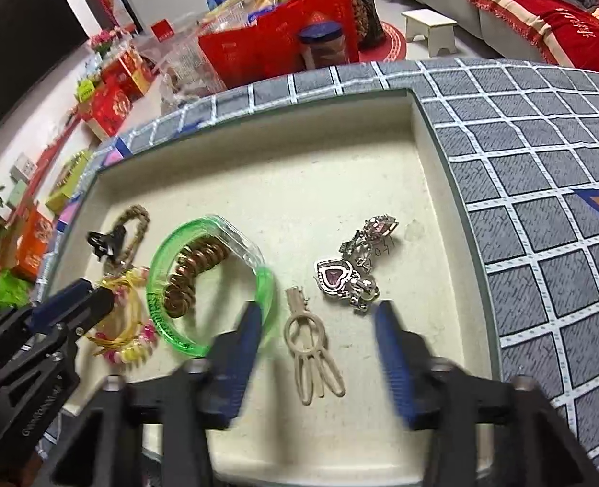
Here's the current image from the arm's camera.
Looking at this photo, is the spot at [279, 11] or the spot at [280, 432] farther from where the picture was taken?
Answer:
the spot at [279, 11]
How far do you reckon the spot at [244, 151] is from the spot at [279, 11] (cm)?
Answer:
45 cm or so.
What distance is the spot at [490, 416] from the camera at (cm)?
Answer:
Around 6 cm.
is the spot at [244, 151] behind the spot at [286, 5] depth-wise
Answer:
Nope.
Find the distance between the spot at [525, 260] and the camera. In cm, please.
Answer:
Estimated at 12 cm.
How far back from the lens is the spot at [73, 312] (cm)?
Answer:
Roughly 13 cm.
